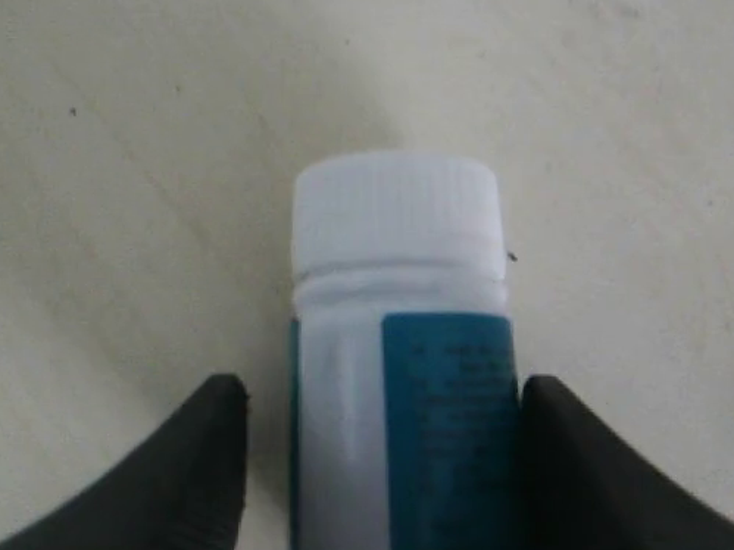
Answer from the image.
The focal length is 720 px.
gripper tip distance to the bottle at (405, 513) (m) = 0.027
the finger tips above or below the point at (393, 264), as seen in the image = below
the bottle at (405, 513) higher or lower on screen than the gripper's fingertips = lower
